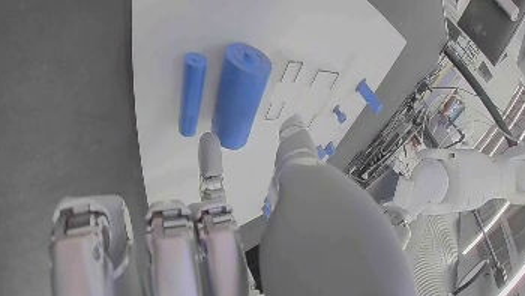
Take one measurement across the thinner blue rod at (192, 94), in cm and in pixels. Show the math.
Real size: about 5.1 cm
Edges: (189, 136), (195, 54)
Size in the image = sqrt((195 - 189)^2 + (136 - 54)^2) = 82 px
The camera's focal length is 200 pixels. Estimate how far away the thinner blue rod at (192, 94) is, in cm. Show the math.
Distance = focal length * real size / size in the image = 200 * 5.1 / 82 = 12.4 cm
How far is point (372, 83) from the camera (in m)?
0.296
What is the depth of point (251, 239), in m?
0.627
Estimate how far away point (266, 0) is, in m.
0.115
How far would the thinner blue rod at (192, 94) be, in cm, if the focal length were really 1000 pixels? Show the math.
Distance = focal length * real size / size in the image = 1000 * 5.1 / 82 = 62.2 cm
